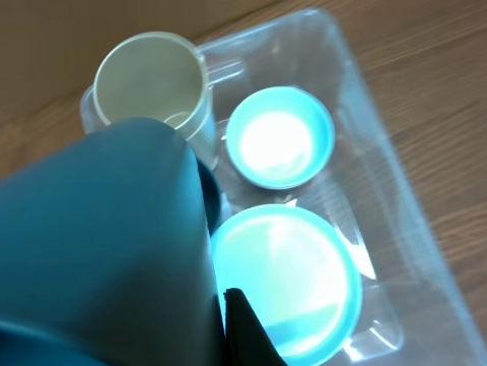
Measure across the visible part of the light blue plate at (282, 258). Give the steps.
Actual size: about 18.5 cm
Opposite edges: (233, 215), (349, 335)
Size in the image = sqrt((349 - 233)^2 + (335 - 215)^2) = 167 px
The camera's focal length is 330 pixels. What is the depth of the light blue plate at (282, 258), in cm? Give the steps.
Depth = focal length * actual size / size in the image = 330 * 18.5 / 167 = 36.6 cm
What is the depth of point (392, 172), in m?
0.299
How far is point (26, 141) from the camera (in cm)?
50.1
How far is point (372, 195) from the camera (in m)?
0.424
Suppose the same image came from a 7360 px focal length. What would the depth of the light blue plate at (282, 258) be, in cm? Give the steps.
Depth = focal length * actual size / size in the image = 7360 * 18.5 / 167 = 815.3 cm
